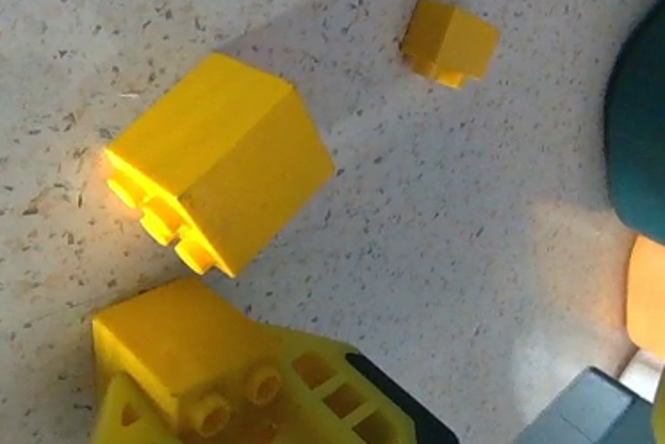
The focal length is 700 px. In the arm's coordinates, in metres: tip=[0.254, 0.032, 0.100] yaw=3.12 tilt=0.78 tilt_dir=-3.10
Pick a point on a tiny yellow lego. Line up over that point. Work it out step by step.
Tiny yellow lego: pixel (450, 43)
Where the gripper would land: (23, 160)
Offset right in the image ≈ 0.133 m
Offset up in the image ≈ 0.002 m
Image right, in the arm's axes = (cos(yaw), sin(yaw)) = (cos(3.12), sin(3.12)) = (-1.000, 0.022)
Image up, in the arm's axes = (-sin(yaw), cos(yaw)) = (-0.022, -1.000)
Move = offset right * image right + offset up * image up = 0.133 * (-1.000, 0.022) + 0.002 * (-0.022, -1.000) = (-0.133, 0.001) m
Target = tip + move = (0.254, 0.032) + (-0.133, 0.001) = (0.121, 0.033) m
Length of the move = sqrt((-0.133)^2 + 0.001^2) = 0.133 m
Lined up before moving (within 0.02 m)? 0.133 >= 0.02, so no
